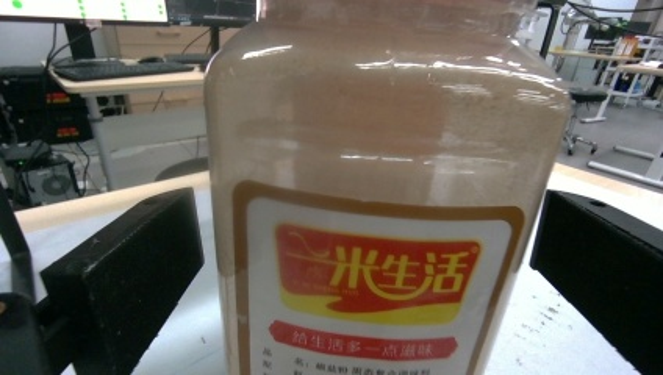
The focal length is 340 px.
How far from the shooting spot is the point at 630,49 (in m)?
3.470

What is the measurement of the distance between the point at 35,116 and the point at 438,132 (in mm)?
2662

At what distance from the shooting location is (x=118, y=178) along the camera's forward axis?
164.1cm

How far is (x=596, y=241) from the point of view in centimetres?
7.4

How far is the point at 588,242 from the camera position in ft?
0.249

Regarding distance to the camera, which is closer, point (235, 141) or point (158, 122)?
point (235, 141)

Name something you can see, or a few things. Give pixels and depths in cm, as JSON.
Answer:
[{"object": "jar", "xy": [376, 194], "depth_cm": 5.8}]

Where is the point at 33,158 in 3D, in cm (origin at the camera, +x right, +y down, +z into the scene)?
(-104.5, -10.0, 118.2)

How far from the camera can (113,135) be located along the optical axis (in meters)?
1.403

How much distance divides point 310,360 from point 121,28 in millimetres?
2392

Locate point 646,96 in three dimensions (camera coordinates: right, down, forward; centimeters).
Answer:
(421.2, -121.1, 447.9)

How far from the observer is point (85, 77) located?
3.355 feet

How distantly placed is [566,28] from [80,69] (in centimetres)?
441.6

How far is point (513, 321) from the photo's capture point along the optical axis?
23.5cm

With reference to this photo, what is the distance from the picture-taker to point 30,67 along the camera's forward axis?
2.066 m

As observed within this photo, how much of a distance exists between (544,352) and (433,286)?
0.676 feet

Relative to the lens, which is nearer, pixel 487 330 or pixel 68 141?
pixel 487 330

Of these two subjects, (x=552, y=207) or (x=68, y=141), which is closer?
(x=552, y=207)
